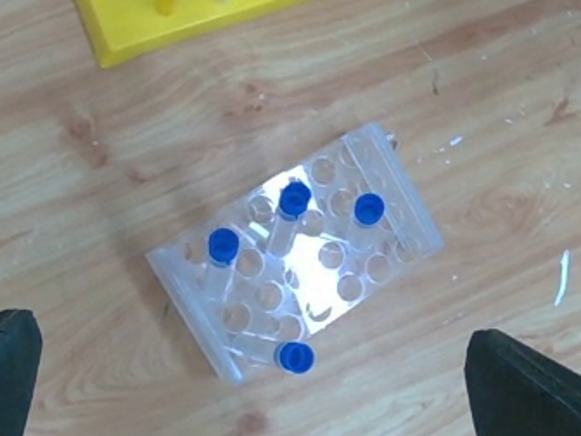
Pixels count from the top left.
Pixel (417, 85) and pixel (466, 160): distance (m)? Roughly 0.05 m.
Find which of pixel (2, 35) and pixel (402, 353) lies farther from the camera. Pixel (402, 353).
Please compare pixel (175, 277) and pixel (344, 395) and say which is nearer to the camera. Pixel (175, 277).
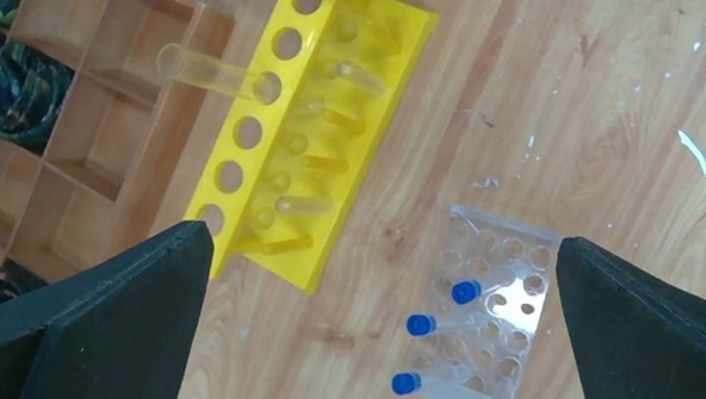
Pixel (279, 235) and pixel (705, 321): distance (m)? Roughly 0.39 m.
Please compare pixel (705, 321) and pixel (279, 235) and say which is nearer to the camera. Pixel (705, 321).
